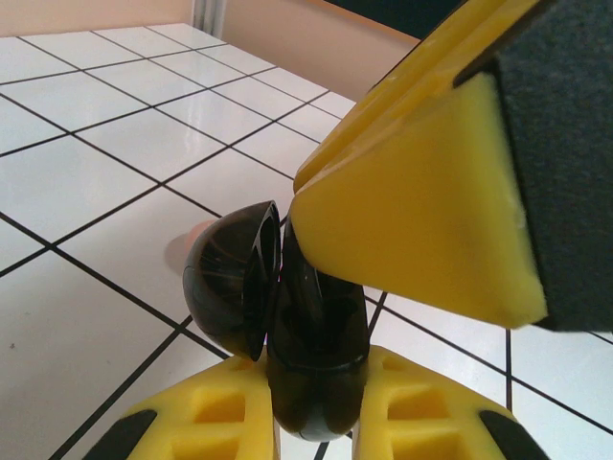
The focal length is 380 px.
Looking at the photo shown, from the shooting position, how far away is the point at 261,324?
0.073 metres

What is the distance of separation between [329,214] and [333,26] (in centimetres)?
66.3

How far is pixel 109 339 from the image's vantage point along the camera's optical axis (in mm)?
201

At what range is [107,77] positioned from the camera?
42.8cm

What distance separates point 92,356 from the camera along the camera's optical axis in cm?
19.2

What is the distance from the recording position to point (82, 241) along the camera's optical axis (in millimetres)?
245

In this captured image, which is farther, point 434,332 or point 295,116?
point 295,116

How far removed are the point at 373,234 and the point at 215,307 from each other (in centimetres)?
3.0

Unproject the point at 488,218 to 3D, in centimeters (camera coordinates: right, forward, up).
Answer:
(2.2, 4.6, 0.2)

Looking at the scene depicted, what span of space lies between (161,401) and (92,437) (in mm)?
138

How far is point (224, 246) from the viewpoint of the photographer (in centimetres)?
7.3

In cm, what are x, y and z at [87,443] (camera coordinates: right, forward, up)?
(-9.5, 16.4, -9.2)

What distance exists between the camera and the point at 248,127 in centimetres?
43.3

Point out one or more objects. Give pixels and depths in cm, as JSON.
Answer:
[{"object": "black charging case", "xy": [321, 326], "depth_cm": 7.3}]

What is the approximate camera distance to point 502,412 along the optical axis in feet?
0.202

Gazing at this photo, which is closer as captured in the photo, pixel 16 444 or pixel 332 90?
pixel 16 444

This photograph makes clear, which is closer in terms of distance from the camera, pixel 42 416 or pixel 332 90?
pixel 42 416

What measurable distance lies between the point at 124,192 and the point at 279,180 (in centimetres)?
14.0
